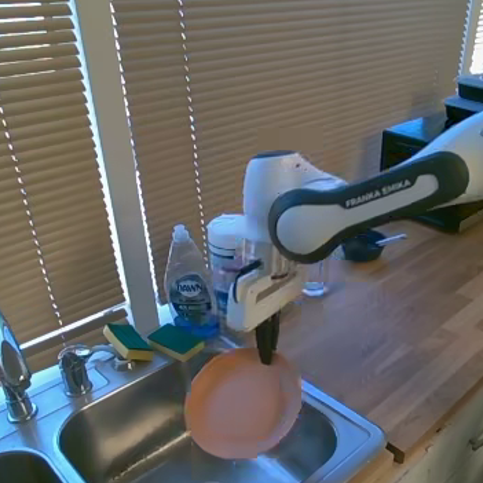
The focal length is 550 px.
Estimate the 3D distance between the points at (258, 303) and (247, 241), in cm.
9.7
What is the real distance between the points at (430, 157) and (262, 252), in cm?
28.8
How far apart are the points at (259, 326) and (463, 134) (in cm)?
43.3
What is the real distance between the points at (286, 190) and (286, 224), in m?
0.11
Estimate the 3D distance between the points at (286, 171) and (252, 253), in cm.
13.7
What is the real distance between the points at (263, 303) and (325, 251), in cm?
17.7
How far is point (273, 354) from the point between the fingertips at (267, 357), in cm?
1.3
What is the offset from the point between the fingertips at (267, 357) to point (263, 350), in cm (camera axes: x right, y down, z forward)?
-0.7, -1.4, -1.5
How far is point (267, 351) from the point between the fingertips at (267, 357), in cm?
2.2
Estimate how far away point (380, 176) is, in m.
0.68
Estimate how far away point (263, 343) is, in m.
0.93
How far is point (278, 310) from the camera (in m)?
0.93
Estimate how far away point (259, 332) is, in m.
0.92
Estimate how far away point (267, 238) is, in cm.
83.0
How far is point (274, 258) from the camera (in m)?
0.84
